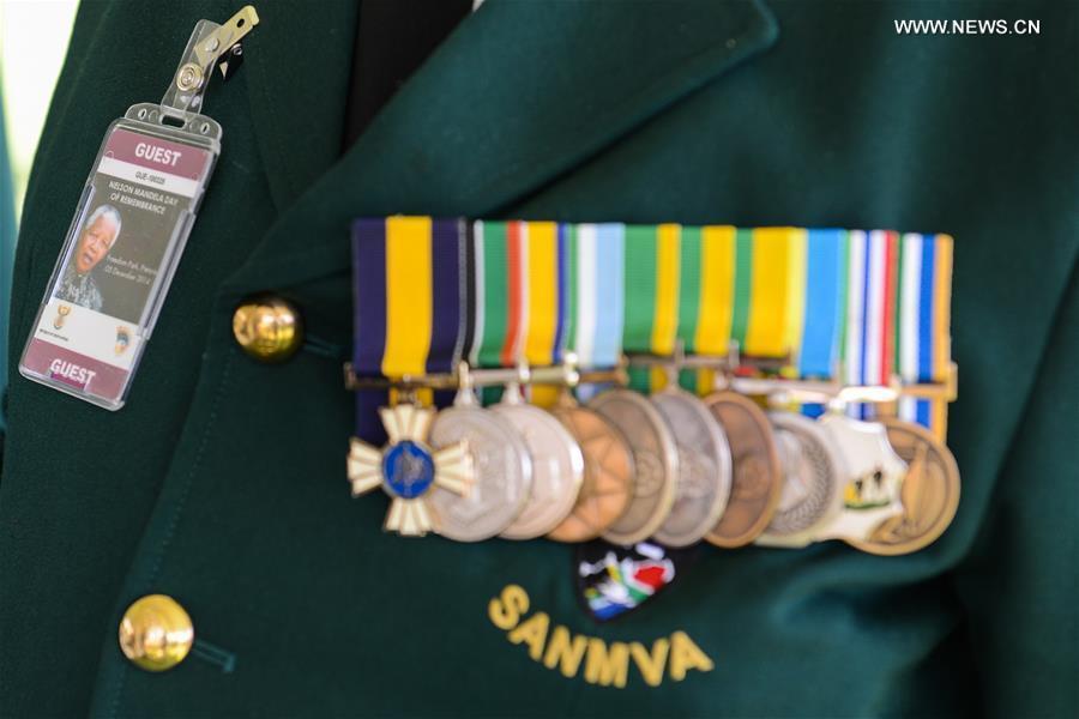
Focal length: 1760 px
The bronze medal at column 746, row 470 sits 453 millimeters from the camera.
The camera sees the plastic badge holder at column 131, row 233 at a depth of 518 millimeters.
The vector from the gold cross medal at column 409, row 469 to point column 772, row 58 has a length of 147 millimeters.
The gold cross medal at column 409, row 469 sits 458 millimeters from the camera.
